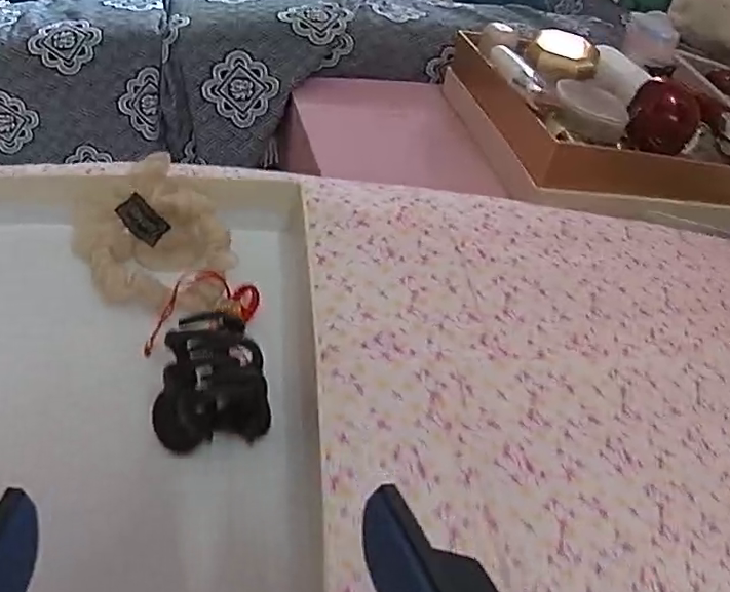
**Question:** Tell me if the surface at (309, 53) is nearer to the camera than 40 cm.
A. No B. Yes
**Answer:** A. No

**Question:** Looking at this photo, is the surface at (334, 268) or the surface at (609, 29) farther from where the picture was taken?
A. the surface at (334, 268) B. the surface at (609, 29)
**Answer:** B. the surface at (609, 29)

**Question:** How far back from the lens is the surface at (338, 278)?
A. 51 cm B. 20 cm C. 13 cm D. 32 cm
**Answer:** D. 32 cm

**Question:** Please report the distance between the lens and the surface at (709, 417).
A. 14 cm B. 7 cm C. 30 cm
**Answer:** C. 30 cm

**Question:** Tell me the distance between the surface at (151, 169) and the surface at (709, 417).
A. 32 cm B. 64 cm
**Answer:** A. 32 cm

